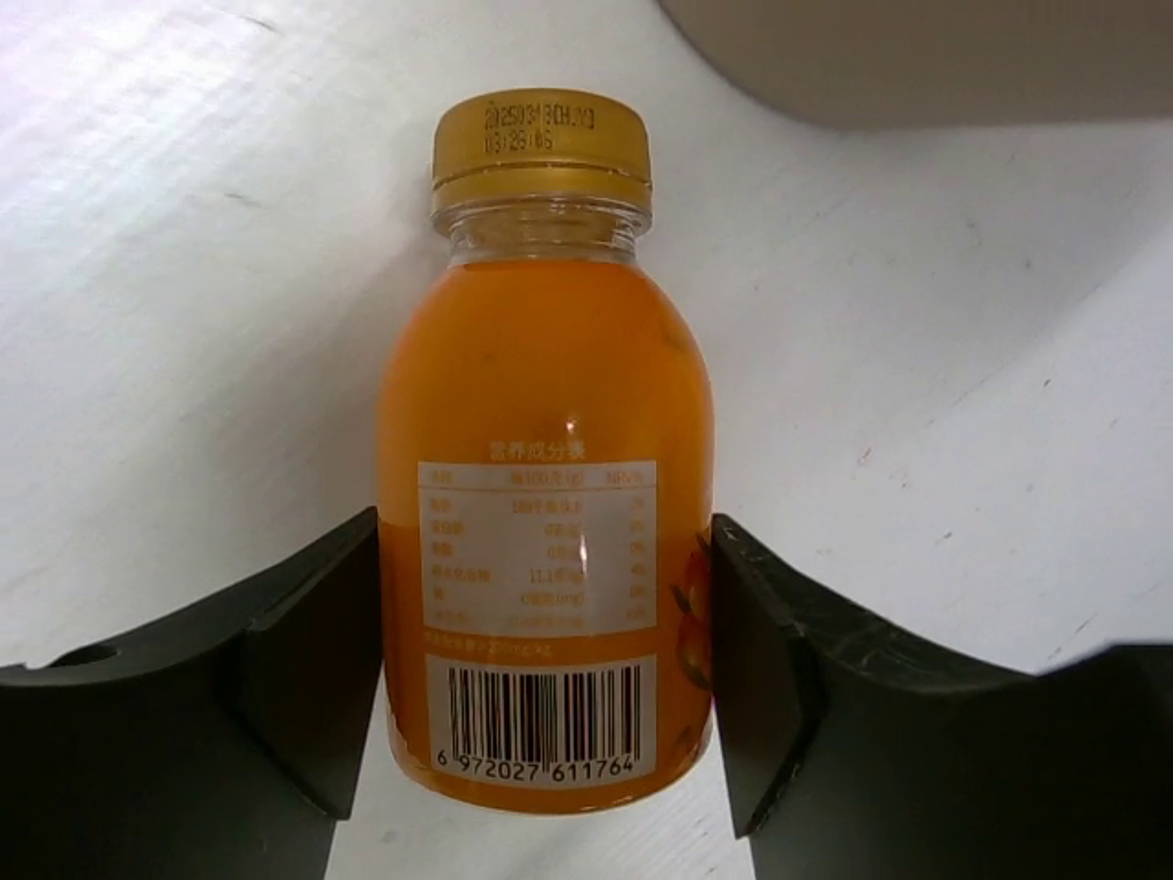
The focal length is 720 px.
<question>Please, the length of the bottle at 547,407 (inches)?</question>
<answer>~4.5 in</answer>
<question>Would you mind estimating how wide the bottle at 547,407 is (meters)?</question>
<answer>~0.058 m</answer>
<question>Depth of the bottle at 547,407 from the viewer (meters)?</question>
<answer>~0.108 m</answer>
